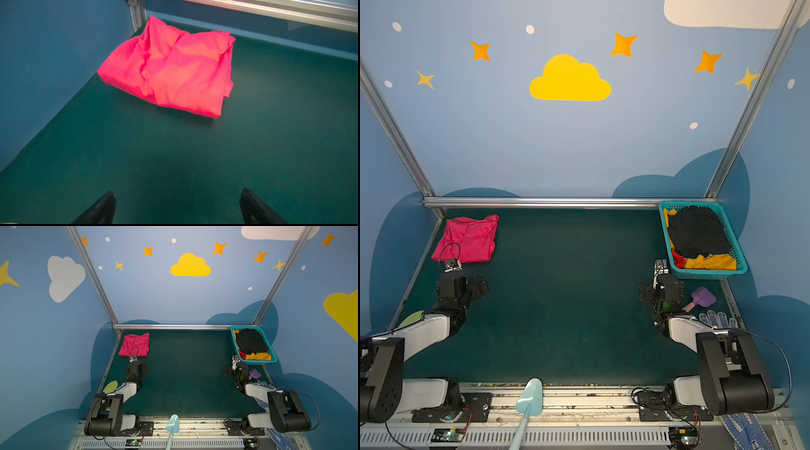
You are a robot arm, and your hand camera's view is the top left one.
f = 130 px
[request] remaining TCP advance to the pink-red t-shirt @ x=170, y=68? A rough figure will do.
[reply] About 15 centimeters, forward only.
